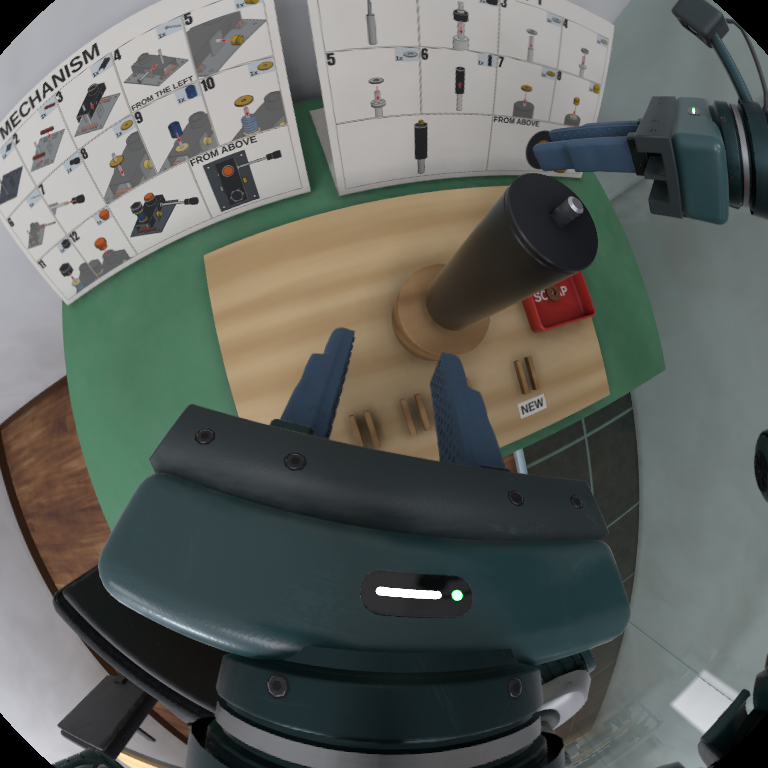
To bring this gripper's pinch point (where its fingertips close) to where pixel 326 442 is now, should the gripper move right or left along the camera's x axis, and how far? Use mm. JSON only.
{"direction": "left", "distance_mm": 18}

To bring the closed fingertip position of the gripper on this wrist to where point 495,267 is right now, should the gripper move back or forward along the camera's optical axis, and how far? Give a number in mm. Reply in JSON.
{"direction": "back", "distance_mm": 22}

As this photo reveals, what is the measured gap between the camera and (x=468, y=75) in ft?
0.695

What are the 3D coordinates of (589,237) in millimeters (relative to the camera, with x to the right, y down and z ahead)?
(93, -66, 104)

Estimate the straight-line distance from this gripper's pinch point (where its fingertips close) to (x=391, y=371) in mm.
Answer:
163

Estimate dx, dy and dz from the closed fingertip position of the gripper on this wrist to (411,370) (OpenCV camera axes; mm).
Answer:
(24, -1, 165)

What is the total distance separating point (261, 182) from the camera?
288 mm

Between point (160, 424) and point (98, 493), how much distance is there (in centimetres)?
18.4

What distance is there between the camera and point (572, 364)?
1.112 ft

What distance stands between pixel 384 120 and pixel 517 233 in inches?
11.18

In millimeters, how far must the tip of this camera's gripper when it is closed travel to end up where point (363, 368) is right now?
162

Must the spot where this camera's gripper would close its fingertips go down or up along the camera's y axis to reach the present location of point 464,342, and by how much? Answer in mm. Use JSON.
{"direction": "up", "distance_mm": 25}

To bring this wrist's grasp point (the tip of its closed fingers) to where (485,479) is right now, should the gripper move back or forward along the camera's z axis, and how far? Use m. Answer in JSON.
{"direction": "back", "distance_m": 0.085}

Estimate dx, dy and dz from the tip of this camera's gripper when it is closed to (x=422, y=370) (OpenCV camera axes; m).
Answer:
(0.035, -0.001, 0.166)

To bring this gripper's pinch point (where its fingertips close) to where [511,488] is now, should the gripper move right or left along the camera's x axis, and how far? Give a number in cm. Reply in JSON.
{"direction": "right", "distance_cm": 2.5}

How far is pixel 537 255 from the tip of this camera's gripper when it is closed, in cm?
8.3

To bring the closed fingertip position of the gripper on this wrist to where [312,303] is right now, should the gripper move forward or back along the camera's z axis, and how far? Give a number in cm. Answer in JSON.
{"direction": "forward", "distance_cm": 15.5}

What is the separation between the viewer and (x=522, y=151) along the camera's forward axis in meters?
0.316

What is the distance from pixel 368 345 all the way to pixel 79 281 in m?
0.441

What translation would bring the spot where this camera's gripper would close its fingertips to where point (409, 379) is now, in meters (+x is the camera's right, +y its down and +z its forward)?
(0.021, 0.008, 0.165)
